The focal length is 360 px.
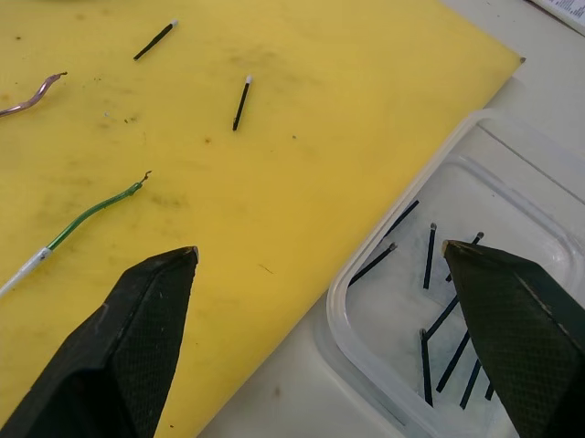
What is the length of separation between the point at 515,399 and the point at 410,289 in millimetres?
142

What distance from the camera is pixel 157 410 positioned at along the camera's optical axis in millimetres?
73

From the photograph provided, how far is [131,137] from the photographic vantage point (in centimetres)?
21.3

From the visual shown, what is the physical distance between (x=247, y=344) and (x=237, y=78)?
0.179m

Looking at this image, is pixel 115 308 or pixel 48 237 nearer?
pixel 115 308

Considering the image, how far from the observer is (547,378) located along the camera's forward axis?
0.064 m

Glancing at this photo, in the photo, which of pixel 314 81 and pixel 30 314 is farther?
pixel 314 81

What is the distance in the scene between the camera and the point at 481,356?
3.35 inches

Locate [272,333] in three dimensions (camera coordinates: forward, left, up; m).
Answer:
(0.181, 0.011, -0.057)

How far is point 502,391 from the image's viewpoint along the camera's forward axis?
0.252ft

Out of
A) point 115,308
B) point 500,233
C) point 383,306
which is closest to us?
point 115,308

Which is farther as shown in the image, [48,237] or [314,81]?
[314,81]

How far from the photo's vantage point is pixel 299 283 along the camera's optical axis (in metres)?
0.196

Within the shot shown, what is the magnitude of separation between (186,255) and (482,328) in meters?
0.075

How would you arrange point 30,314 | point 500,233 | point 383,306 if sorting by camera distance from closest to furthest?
1. point 30,314
2. point 383,306
3. point 500,233

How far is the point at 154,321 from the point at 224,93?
0.203 metres

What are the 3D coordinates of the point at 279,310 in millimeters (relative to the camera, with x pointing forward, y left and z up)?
(187, 8, -47)

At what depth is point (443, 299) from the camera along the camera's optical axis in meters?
0.215

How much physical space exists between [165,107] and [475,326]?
8.42 inches

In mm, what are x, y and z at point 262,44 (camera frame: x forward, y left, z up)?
(271, 24, 135)

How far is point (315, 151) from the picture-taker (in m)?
0.236

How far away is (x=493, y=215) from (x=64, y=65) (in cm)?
30.3

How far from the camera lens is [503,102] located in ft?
1.001
